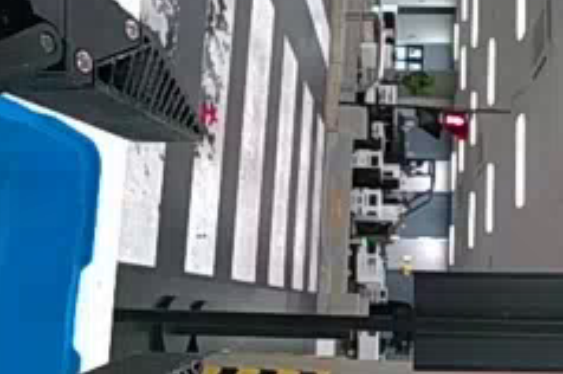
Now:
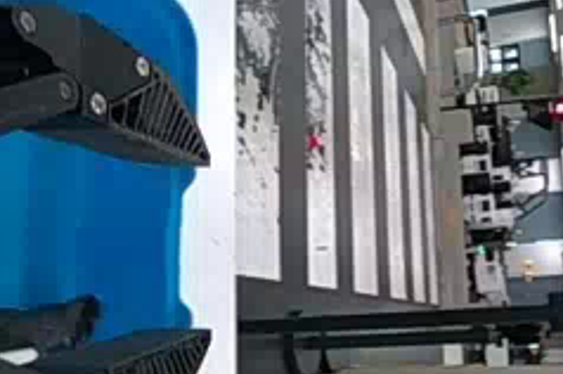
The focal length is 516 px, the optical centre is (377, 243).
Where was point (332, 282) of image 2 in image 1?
[209, 269]
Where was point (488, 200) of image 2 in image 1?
[376, 194]
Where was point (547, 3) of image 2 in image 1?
[454, 12]
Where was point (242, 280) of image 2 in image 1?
[120, 266]
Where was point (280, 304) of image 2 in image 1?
[155, 289]
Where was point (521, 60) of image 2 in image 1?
[424, 62]
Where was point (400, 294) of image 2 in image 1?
[278, 282]
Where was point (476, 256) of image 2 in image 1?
[359, 248]
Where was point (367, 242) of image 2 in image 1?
[250, 231]
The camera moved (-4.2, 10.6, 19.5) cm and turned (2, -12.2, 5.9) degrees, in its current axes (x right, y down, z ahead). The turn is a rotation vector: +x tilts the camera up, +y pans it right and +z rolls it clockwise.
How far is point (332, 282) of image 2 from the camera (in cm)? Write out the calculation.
Match in image 1: (209, 269)
Lens distortion: small
With the camera's turn undone = (209, 269) rotated by (-2, 12.2, -5.9) degrees = (328, 297)
Shift in y = 297 - 282 = 15 px
Pixels from centre = 297 - 243 = 54 px
Depth = (focal length * move down - pixels from centre * move ahead) / shift = (516 * 10.6 - 54 * 19.5) / 15 = (5469.6 - 1053) / 15 = 4416.6 / 15 = 294.4 cm
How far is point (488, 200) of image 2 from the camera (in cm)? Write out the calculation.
Match in image 1: (376, 194)
Lens distortion: small
With the camera's turn undone = (376, 194) rotated by (-2, 12.2, -5.9) degrees = (483, 206)
Shift in y = 206 - 200 = 6 px, too small to triangulate
Estimated depth: about 921.7 cm
